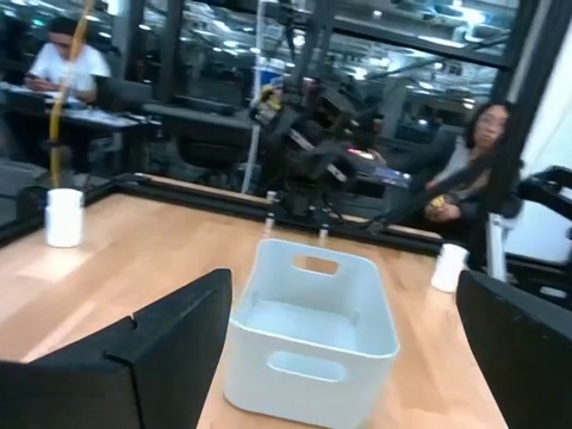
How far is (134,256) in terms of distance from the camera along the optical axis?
528 mm

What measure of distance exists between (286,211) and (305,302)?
323mm

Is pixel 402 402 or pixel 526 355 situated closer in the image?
pixel 526 355

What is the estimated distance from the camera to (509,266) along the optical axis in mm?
683

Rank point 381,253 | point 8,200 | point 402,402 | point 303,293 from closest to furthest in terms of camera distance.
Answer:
point 402,402, point 303,293, point 381,253, point 8,200

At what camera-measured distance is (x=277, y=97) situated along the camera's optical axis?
58.4cm

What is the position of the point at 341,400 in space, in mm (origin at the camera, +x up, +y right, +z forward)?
(-145, 43, 295)

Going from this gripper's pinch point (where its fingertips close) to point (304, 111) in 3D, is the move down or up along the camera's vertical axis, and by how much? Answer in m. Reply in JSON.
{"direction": "up", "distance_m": 0.179}

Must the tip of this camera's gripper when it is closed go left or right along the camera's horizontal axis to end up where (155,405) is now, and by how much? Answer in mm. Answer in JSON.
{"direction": "left", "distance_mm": 37}

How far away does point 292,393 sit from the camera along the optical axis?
0.299 metres

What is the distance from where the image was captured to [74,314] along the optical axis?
1.278 feet

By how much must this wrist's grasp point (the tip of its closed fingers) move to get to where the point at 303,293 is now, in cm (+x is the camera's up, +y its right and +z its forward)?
(-7.8, 0.8, 36.8)

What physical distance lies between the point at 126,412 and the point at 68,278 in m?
0.453

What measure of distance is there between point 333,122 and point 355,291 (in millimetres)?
266

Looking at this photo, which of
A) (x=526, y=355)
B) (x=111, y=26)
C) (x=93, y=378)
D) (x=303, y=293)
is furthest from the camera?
(x=111, y=26)

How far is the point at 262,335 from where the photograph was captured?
0.282m

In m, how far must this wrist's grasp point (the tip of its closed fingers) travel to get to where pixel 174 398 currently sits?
0.051

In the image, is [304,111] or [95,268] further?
[304,111]

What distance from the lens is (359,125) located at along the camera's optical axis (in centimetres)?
58.8

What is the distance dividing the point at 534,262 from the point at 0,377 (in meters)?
0.813

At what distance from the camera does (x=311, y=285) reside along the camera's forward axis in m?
0.474

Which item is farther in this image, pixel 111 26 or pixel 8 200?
pixel 8 200

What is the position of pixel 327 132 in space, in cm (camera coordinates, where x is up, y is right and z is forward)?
(12.4, 6.3, 58.5)

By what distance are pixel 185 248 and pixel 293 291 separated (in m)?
0.197

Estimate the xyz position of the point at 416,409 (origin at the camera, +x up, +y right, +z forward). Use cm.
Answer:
(-18.0, 12.1, 34.9)

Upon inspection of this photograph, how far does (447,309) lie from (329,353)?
345 millimetres

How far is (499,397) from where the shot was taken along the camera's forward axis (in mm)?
82
